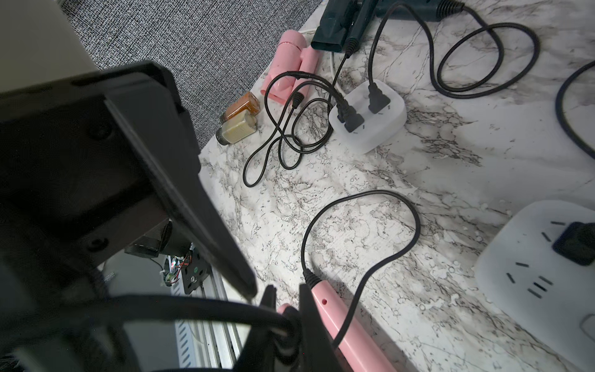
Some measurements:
Query: The spot at pixel [284, 169] is how far from the camera? Give it in cm. Reply in plain English.
Result: The camera is separated from the spot at pixel [284, 169] by 41.5 cm.
Query: If you measured straight from the spot at pixel [430, 192] to the spot at pixel [222, 80] with a ruler, what would you get? Give it in cm. Reply in plain English.
Result: Going straight from the spot at pixel [430, 192] to the spot at pixel [222, 80] covers 63.4 cm.
Query: Estimate depth: the spot at pixel [466, 61]. Give it in cm. Reply in plain English.
Result: The estimated depth of the spot at pixel [466, 61] from the camera is 29.7 cm.
Query: Compared with the spot at pixel [222, 80], is the spot at pixel [196, 228] closer to the camera? True or false?
Result: True.
Query: Give me the range from the camera to the spot at pixel [430, 192]. Give it in cm. Reply in plain English.
Result: The camera sees the spot at pixel [430, 192] at a depth of 25.7 cm.
Query: Of the two, the spot at pixel [512, 29] and the spot at pixel [109, 142], which one is farther back? Reply in plain English.
Result: Given the spot at pixel [512, 29] and the spot at pixel [109, 142], the farther one from the lens is the spot at pixel [512, 29].
Query: What's the length of the vector from the spot at pixel [109, 142] to the spot at pixel [466, 61]? Give it in cm. Reply in plain English.
Result: The segment joining the spot at pixel [109, 142] and the spot at pixel [466, 61] has a length of 41.5 cm.
Query: From the spot at pixel [196, 228], how far is the spot at pixel [284, 169]? Give it in cm. Reply in plain English.
Result: The spot at pixel [196, 228] and the spot at pixel [284, 169] are 34.9 cm apart.
